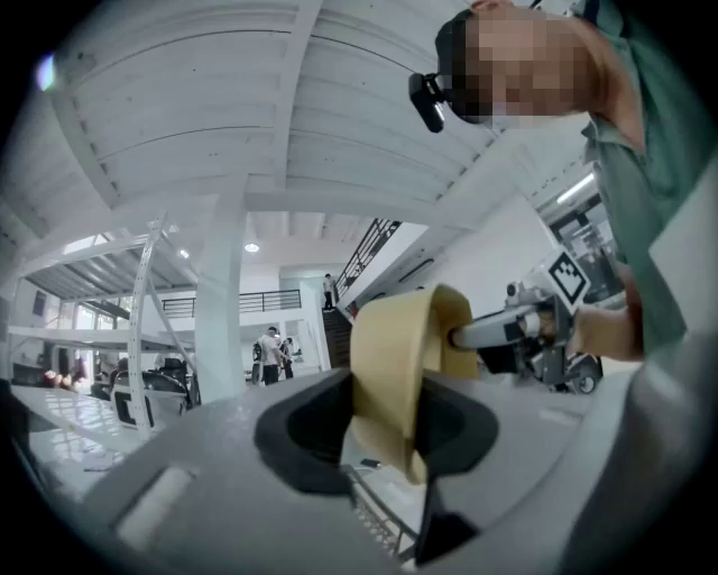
Q1. distance from camera to the point at x=304, y=164? I need it in metres.
A1. I'd say 1.32 m.

Q2. Nearer to camera: the point at x=402, y=271, or the point at x=359, y=255?
A2. The point at x=402, y=271 is nearer the lens.

Q3. Quick check: how far is the point at x=368, y=277 from the point at x=304, y=164? I need it in metres.
A3. 3.04 m or so.

Q4. Looking at this photo, what's the depth of the point at x=377, y=217? I need it in metres.
A4. That's 1.91 m.

Q5. distance from camera to the point at x=368, y=277? I need it in metres.
A5. The depth is 4.15 m.

